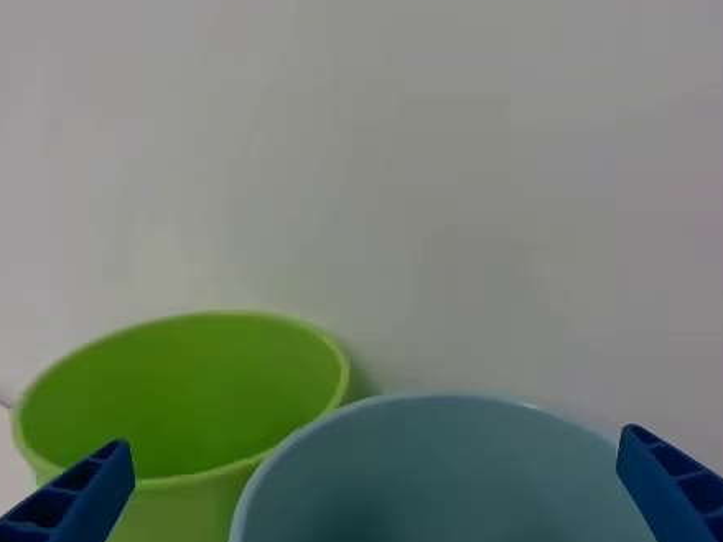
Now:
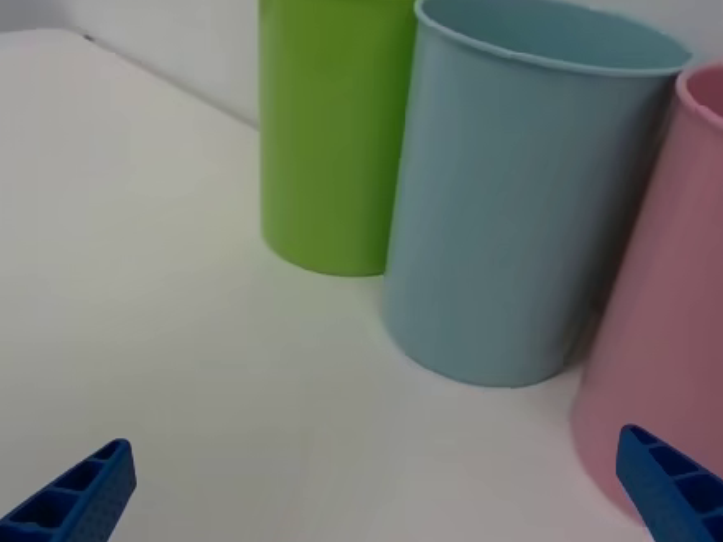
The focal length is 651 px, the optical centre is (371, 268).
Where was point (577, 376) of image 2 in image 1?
out of view
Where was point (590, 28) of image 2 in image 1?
[514, 433]
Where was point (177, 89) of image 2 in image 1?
hidden
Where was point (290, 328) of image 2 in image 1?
out of view
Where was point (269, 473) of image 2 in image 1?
out of view
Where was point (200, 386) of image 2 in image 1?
out of view
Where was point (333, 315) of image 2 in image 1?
out of view
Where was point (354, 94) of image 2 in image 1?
out of view
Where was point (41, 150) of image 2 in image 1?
out of view
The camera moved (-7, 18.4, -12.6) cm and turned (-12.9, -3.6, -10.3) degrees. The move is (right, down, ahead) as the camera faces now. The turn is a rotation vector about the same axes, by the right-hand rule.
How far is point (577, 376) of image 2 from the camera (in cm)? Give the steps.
Same point in image 1: out of view, so can't triangulate
Depth ≈ 45.4 cm
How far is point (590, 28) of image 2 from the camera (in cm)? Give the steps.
Same point in image 1: (514, 433)
Lens distortion: small
Without the rotation = (514, 433) rotated by (12.9, 3.6, 10.3) degrees = (533, 311)
Parallax in y = 311 − 28 = 283 px
Pixels from centre = 311 − 268 = 43 px
Depth = (focal length × move down − pixels from centre × move ahead) ÷ parallax = (651 × 18.4 − 43 × (-12.6)) ÷ 283 = (11978.4 − (-541.8)) ÷ 283 = 12520.2 ÷ 283 = 44.2 cm
